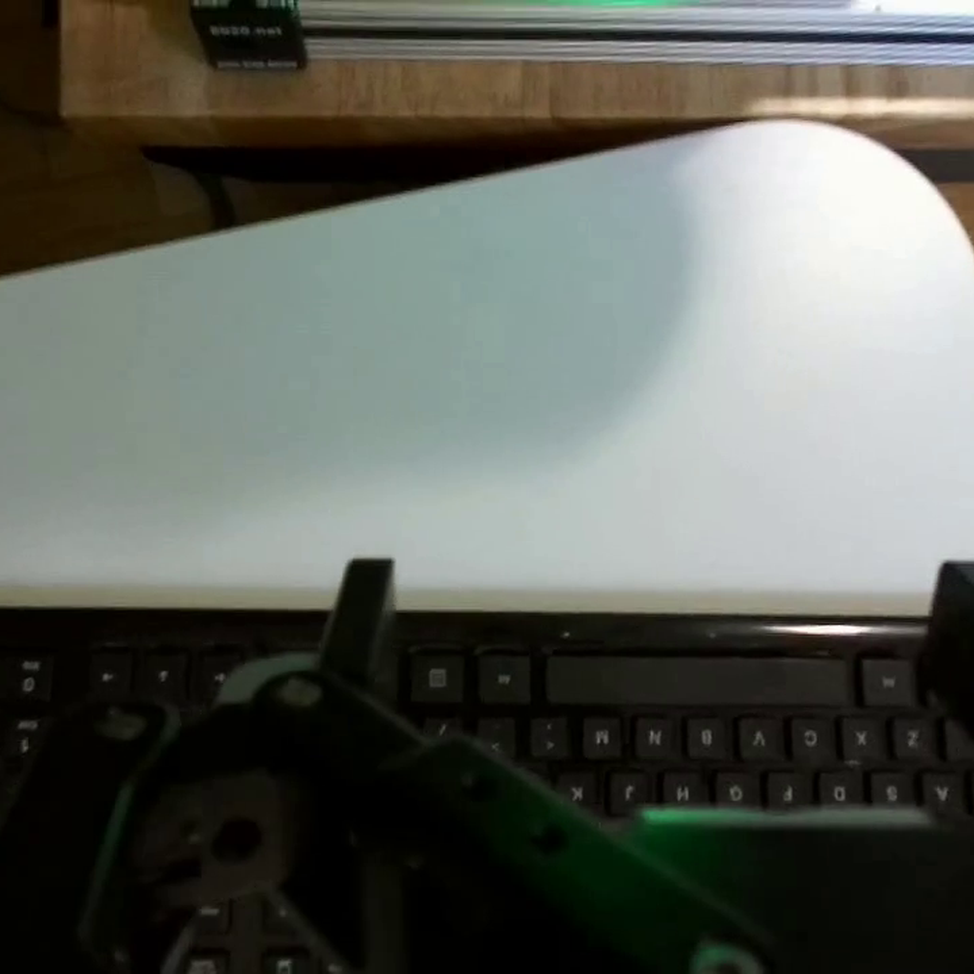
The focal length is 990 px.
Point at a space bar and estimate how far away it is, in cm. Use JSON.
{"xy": [681, 681], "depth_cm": 35.8}
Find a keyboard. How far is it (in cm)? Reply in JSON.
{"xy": [740, 712], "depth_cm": 36.0}
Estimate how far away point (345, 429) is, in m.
0.377
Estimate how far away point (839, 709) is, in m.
0.362
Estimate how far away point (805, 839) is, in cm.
9.3
